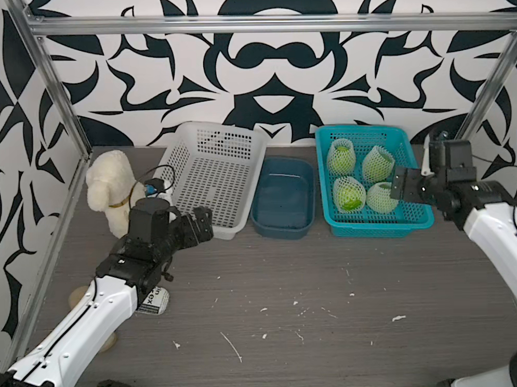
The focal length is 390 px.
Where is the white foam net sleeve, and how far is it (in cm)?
(341, 155), 109.5 cm
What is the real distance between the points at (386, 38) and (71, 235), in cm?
96.3
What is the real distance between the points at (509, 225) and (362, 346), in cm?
45.3
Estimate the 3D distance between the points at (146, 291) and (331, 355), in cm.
45.9
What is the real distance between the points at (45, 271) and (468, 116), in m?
1.266
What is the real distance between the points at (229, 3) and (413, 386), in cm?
93.1
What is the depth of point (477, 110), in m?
1.137
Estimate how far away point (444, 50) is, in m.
1.025
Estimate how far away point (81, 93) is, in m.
1.115
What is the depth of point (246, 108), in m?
1.155
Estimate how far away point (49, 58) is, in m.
1.023
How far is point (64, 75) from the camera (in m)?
1.067
